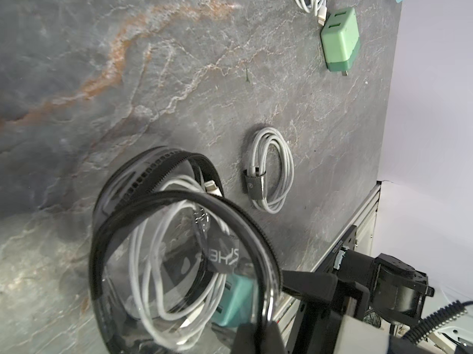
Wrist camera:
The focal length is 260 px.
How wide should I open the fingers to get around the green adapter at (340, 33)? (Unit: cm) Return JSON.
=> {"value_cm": 4.3}
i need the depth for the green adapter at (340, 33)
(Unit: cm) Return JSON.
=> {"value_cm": 26.3}
